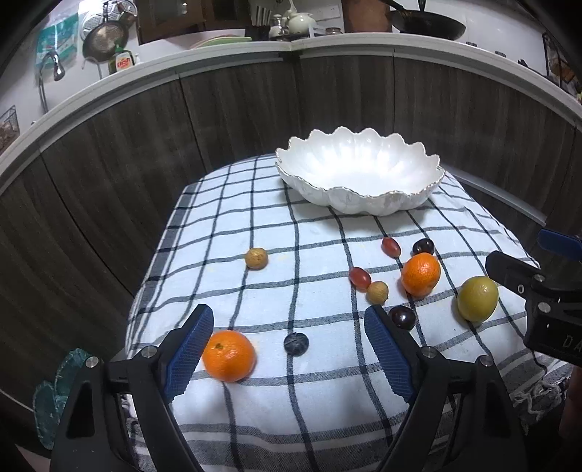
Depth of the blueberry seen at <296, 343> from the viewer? 184 mm
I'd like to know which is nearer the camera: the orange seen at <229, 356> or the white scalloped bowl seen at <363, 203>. the orange
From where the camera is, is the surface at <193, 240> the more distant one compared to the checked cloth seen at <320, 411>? yes
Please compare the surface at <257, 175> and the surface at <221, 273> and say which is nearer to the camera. the surface at <221, 273>
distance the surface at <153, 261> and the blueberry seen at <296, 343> 240 mm
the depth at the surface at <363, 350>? 177 mm
